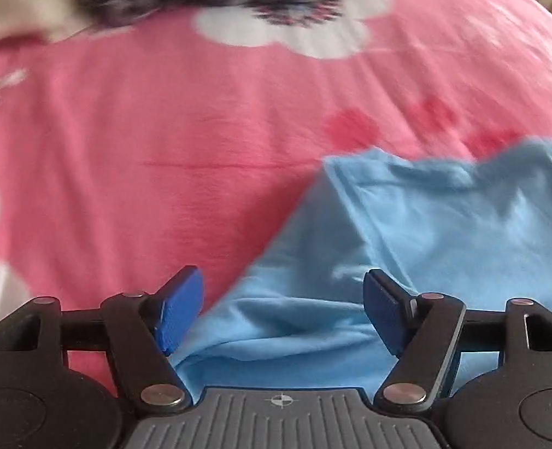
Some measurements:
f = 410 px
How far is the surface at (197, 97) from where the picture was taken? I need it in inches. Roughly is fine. 12 inches
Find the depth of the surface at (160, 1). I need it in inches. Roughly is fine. 15 inches
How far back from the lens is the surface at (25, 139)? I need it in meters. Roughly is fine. 0.27 meters
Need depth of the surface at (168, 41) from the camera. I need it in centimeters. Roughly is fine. 36 centimeters
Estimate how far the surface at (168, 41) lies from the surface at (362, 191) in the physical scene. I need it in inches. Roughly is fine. 9 inches
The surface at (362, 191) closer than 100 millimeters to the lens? no
